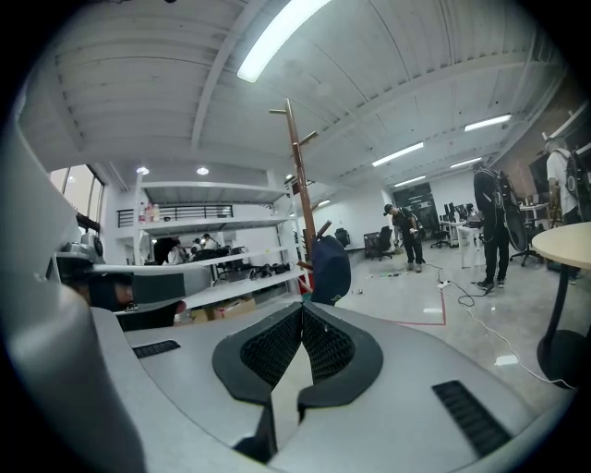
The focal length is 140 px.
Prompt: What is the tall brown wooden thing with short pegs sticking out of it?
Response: Rack

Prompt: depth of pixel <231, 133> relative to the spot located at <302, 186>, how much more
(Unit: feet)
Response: Around 4.1 ft, I think.

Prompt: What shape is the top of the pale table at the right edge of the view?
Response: Round

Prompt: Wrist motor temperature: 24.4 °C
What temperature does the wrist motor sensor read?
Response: 24.4 °C

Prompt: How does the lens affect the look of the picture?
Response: The wide lens bends straight lines and leaves dark, rounded corners.

